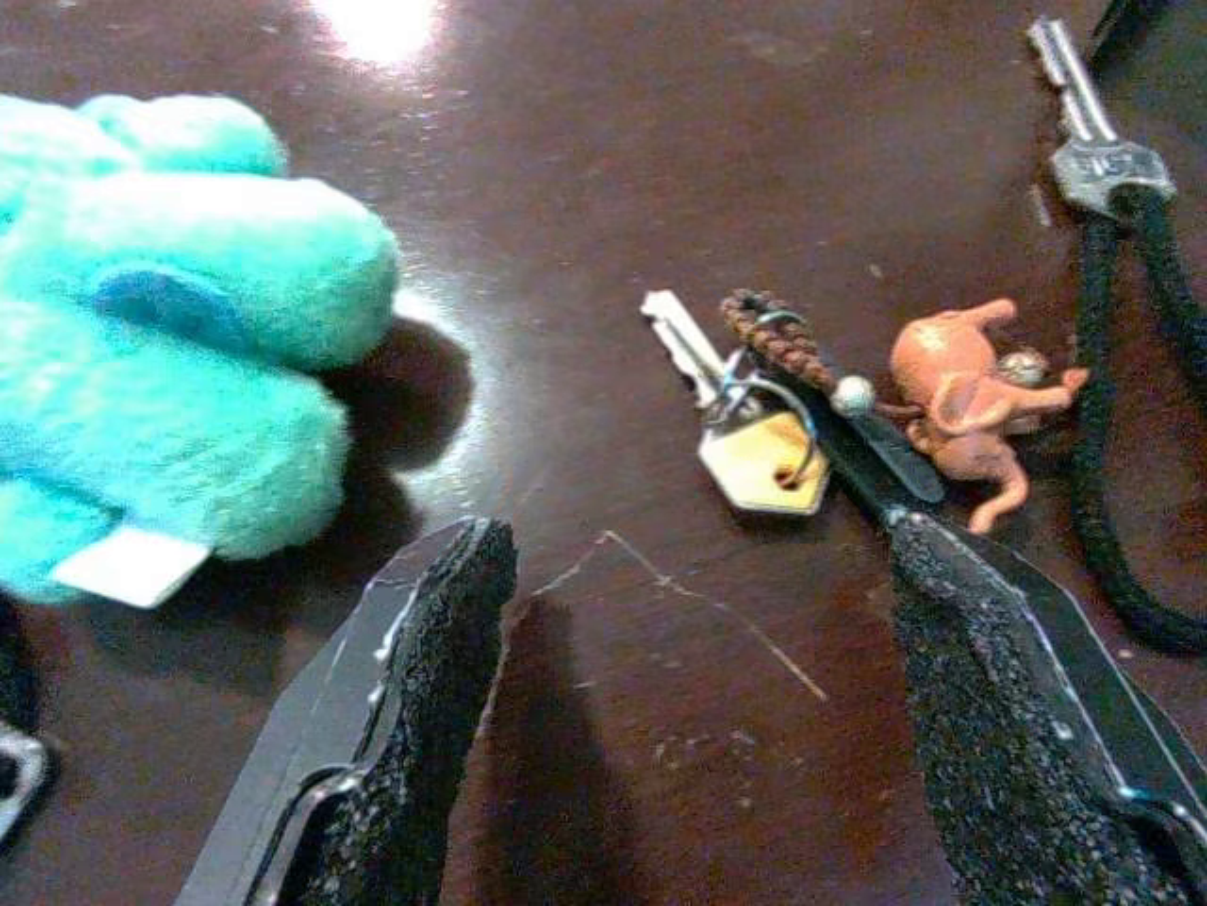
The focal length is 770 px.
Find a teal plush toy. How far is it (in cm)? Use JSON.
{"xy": [178, 274], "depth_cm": 10.9}
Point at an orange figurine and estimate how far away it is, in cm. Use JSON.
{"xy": [974, 397], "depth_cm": 12.2}
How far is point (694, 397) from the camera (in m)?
0.146
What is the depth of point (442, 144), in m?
0.175
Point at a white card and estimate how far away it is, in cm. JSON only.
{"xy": [136, 567], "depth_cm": 11.3}
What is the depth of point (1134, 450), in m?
0.133
